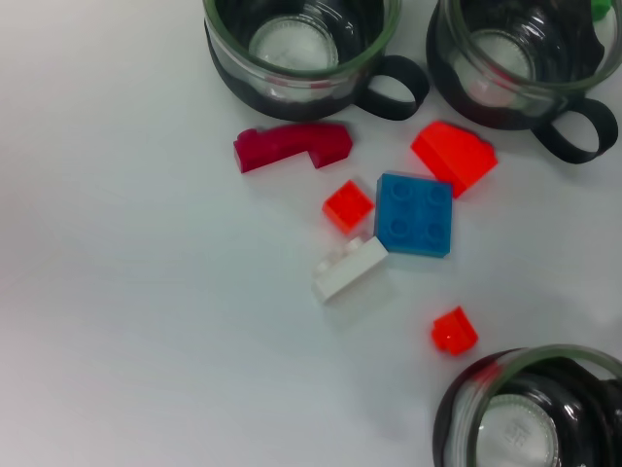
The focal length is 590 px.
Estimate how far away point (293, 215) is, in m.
0.254
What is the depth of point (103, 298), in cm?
23.8
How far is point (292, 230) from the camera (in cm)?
25.3
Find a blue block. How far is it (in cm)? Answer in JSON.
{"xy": [415, 214], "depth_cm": 25.0}
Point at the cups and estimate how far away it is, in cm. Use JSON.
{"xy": [297, 44], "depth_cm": 27.4}
